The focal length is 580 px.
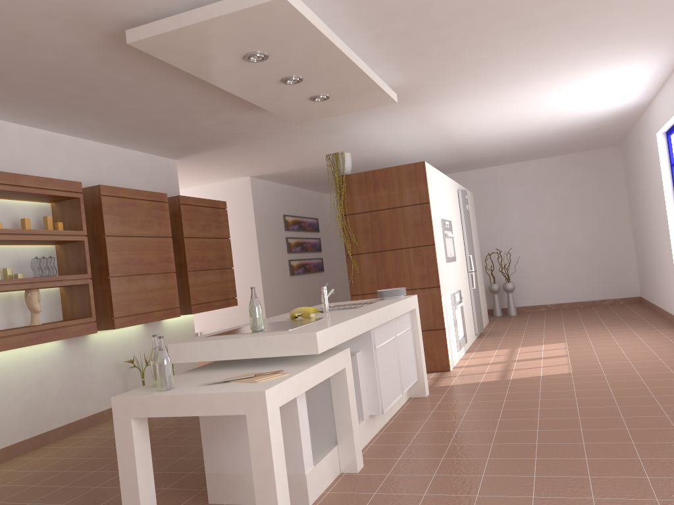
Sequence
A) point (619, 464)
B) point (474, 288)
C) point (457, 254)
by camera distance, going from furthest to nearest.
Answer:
point (474, 288), point (457, 254), point (619, 464)

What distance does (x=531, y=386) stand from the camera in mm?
4515

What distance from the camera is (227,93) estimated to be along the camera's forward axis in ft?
14.5

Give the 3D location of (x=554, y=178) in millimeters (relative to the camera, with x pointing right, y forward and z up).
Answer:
(3560, 9552, 1212)

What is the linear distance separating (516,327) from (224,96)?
5.28 meters

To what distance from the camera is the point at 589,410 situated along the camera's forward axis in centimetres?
369

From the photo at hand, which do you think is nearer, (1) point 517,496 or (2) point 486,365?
(1) point 517,496

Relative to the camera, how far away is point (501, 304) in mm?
9866

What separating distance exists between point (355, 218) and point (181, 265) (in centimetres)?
180

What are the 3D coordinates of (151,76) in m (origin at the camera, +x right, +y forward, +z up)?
(-1.24, 3.89, 1.17)

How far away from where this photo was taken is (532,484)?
2.64 m

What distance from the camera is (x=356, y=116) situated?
5.53 metres

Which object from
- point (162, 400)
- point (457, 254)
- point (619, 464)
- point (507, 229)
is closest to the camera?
point (162, 400)

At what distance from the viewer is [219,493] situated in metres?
2.85

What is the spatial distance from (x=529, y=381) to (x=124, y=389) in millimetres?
3540

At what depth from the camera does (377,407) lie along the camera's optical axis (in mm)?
3618

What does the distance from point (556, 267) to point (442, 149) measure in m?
3.26

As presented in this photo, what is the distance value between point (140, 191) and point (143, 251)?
55 centimetres

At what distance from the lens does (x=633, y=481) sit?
255 centimetres

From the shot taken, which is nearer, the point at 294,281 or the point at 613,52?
the point at 613,52

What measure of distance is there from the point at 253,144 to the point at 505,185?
517 centimetres

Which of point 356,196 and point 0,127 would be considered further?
point 356,196

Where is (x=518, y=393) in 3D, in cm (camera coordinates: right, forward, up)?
(135, 433, -105)
